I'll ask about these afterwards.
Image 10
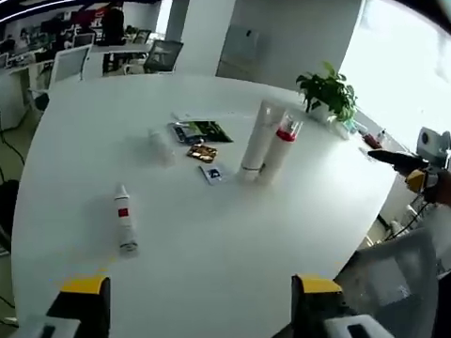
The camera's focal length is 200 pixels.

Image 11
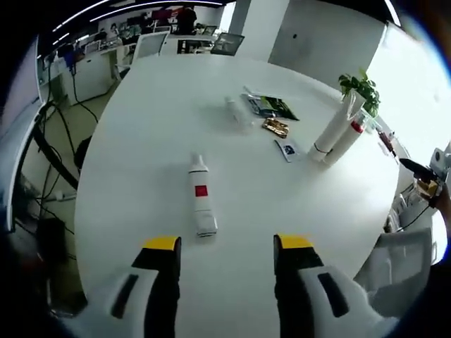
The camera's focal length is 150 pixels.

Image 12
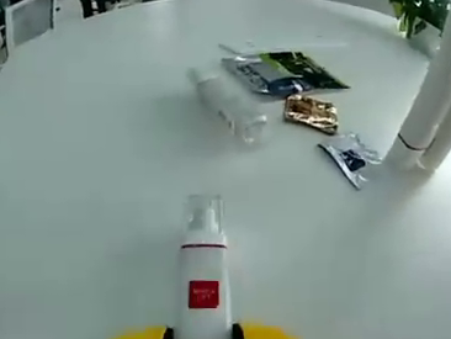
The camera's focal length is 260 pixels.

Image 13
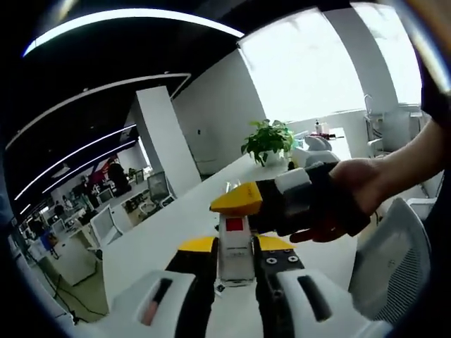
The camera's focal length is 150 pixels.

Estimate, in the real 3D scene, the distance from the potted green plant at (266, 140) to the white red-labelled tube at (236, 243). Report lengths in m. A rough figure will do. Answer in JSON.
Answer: {"answer_m": 0.97}
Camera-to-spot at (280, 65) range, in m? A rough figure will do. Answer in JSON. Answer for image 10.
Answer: {"answer_m": 2.73}
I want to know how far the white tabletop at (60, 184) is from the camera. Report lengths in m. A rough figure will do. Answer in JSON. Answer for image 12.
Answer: {"answer_m": 0.20}
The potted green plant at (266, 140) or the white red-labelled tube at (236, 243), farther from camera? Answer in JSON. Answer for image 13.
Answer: {"answer": "potted green plant"}
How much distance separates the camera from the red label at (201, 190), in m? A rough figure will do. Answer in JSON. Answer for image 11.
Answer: {"answer_m": 0.18}
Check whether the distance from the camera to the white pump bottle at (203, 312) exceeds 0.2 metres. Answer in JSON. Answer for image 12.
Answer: {"answer": false}
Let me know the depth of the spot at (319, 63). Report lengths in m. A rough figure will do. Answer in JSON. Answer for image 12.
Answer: {"answer_m": 0.39}
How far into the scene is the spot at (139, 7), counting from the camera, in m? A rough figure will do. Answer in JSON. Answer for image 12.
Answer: {"answer_m": 0.70}
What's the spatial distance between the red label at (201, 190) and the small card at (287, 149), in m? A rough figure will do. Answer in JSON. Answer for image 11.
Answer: {"answer_m": 0.21}
